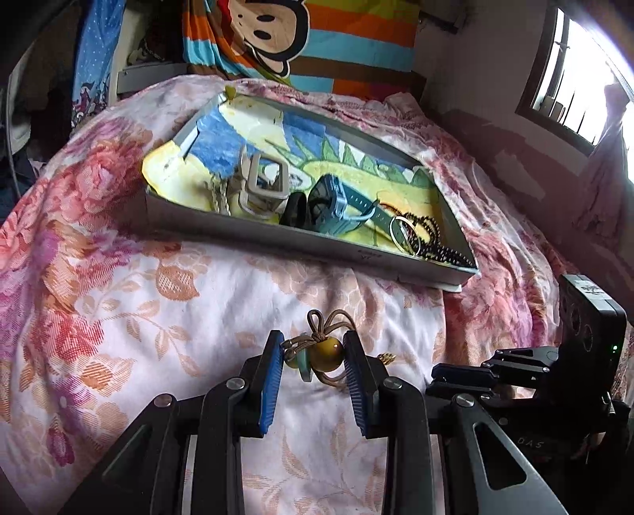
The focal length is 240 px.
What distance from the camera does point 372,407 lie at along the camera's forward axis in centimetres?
7.1

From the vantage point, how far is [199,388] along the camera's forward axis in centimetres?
11.2

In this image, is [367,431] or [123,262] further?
[123,262]

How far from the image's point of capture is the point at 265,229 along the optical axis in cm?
16.8

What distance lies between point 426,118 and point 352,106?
50.5 centimetres

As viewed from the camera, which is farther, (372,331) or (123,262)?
(372,331)

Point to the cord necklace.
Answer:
[322,350]

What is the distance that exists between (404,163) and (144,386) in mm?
443

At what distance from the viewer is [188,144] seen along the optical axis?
201 mm

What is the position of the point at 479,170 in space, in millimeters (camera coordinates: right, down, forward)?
(769, -491, 858)

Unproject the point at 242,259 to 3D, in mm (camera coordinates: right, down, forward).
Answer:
(-51, -12, 170)

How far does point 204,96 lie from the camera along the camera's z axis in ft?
0.976

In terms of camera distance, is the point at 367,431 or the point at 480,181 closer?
the point at 367,431

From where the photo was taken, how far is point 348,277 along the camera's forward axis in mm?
193

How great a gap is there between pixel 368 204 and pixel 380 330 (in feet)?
0.422

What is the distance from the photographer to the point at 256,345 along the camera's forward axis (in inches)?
5.46

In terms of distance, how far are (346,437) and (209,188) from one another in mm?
221

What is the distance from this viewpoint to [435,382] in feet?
0.531
